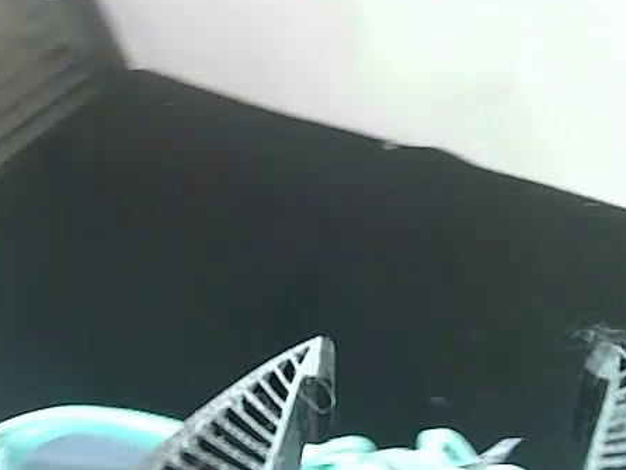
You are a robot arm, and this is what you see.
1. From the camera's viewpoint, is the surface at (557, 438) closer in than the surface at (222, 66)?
Yes
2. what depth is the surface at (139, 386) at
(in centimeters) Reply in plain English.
Depth: 44.1 cm.
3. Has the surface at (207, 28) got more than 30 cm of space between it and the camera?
Yes
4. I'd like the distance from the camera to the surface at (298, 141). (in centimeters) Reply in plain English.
57.2 cm from the camera.
